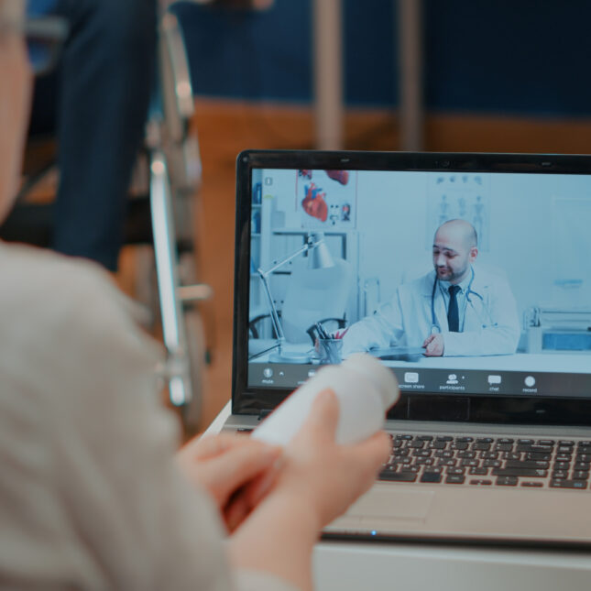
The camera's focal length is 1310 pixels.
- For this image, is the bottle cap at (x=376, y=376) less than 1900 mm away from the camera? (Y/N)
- Y
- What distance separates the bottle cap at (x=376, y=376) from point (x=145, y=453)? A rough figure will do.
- about 225 mm
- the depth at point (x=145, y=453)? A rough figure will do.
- about 666 mm
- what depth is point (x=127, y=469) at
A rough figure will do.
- about 663 mm
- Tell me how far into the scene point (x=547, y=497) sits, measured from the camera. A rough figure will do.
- about 999 mm
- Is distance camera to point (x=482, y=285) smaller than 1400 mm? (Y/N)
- Y
